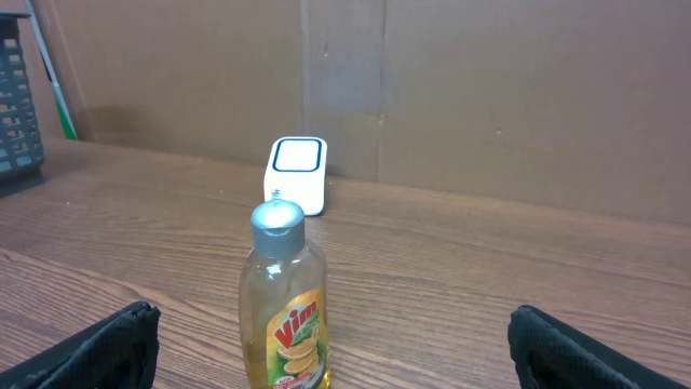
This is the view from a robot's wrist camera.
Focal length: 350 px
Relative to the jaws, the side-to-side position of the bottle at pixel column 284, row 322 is 4cm to the left.
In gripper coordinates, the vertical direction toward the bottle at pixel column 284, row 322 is down.
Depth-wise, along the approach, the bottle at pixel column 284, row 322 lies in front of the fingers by 9cm.
